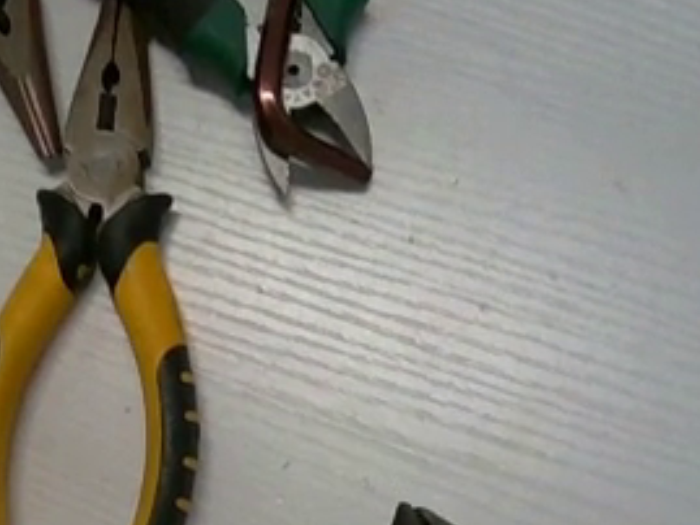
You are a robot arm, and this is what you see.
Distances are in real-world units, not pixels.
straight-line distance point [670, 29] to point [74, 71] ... 14.6 centimeters
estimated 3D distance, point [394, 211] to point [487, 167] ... 2.4 centimeters
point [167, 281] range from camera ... 24.3 centimeters
